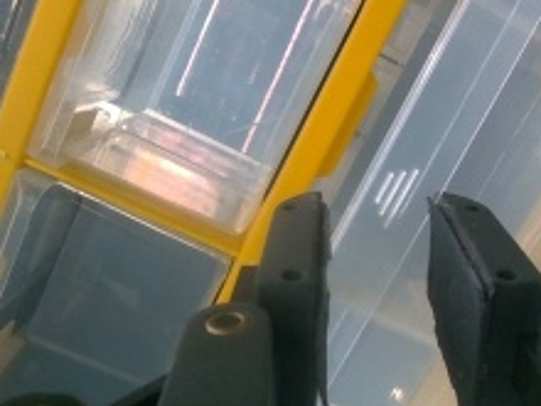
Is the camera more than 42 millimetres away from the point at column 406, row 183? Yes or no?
Yes
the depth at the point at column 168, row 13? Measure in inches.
Around 7.6 inches
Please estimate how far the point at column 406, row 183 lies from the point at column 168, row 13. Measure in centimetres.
Around 13.4 centimetres
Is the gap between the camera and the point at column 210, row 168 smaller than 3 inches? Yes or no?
No
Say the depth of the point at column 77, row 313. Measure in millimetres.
Around 286 millimetres
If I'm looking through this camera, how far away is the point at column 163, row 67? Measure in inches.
Around 7.8 inches
